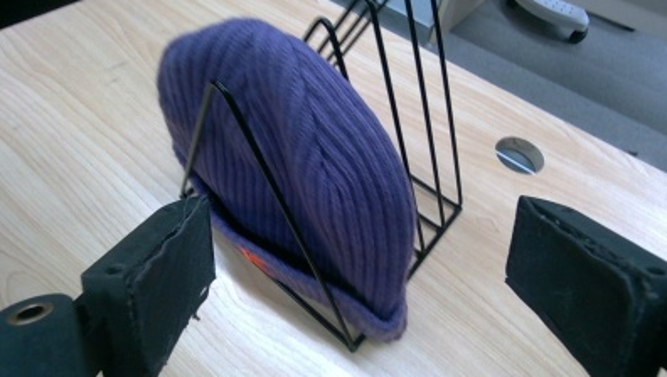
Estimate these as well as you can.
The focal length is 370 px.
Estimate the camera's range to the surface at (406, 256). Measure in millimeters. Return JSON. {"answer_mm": 185}
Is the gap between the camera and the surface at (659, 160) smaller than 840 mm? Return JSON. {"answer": false}
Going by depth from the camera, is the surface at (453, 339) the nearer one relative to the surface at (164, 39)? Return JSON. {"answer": true}
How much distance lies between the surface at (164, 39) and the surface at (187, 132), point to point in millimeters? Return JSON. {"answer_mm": 290}
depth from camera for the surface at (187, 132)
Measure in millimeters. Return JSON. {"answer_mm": 215}
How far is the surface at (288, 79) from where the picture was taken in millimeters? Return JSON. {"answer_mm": 150}
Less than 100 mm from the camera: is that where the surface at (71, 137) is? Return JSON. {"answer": false}
